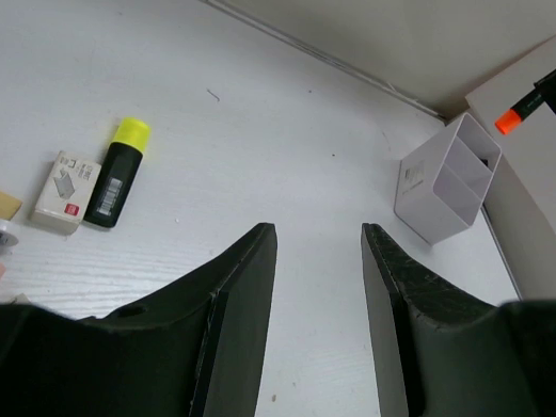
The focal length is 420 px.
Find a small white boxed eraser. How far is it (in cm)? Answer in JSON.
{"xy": [66, 194], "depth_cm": 30.2}
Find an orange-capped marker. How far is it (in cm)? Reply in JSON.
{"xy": [507, 123], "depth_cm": 60.6}
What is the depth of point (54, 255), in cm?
29.0
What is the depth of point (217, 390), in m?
0.075
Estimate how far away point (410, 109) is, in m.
0.864
